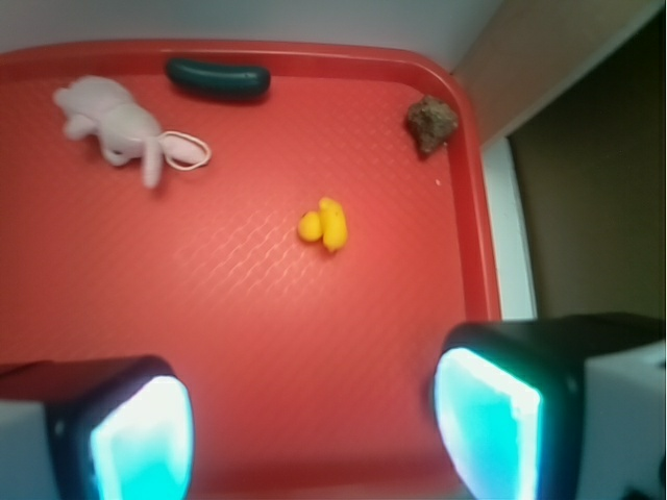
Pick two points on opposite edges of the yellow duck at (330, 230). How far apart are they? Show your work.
Physical span ~ 3.0 cm
Edges: (311, 211), (344, 244)
Span in pixels = sqrt((344 - 311)**2 + (244 - 211)**2) = 47 px
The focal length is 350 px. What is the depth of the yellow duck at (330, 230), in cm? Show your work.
Distance = focal length * physical span / span in pixels = 350 * 3.0 / 47 = 22.3 cm
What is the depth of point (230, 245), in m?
0.225
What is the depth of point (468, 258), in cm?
23.7
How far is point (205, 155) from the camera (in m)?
0.226
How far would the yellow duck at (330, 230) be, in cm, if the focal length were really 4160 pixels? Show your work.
Distance = focal length * physical span / span in pixels = 4160 * 3.0 / 47 = 265.5 cm
